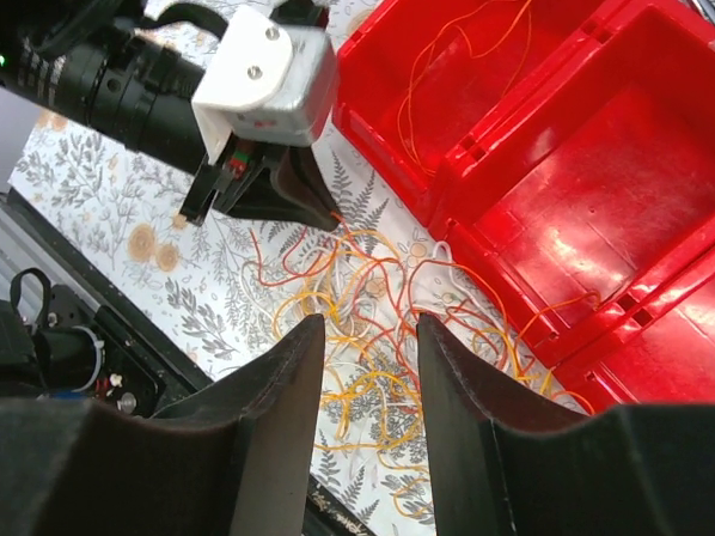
The side of the image the black cylinder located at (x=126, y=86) must move toward to reach the red tray located at (x=604, y=177) is the right.
Vertical direction of the red tray located at (x=604, y=177) from the black cylinder in the frame: down
